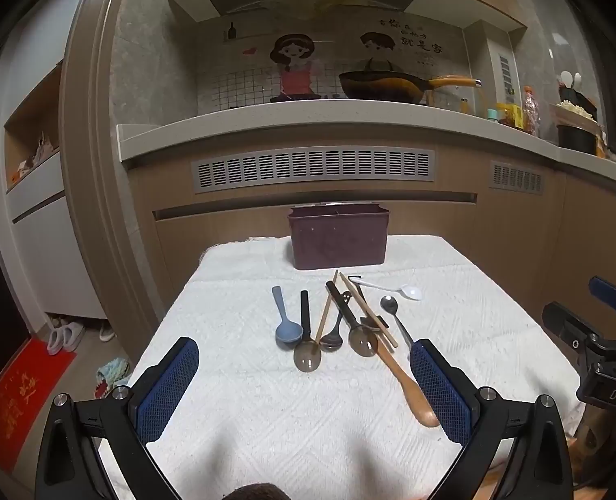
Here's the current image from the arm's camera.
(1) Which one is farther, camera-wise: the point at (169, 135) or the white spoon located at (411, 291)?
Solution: point at (169, 135)
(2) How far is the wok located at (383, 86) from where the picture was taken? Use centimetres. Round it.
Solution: 62
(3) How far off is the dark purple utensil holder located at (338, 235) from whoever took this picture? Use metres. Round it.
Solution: 0.45
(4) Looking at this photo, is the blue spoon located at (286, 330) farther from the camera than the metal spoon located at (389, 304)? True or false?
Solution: false
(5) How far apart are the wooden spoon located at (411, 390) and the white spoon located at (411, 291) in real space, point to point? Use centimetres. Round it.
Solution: 19
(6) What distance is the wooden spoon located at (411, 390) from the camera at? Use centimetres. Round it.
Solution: 21
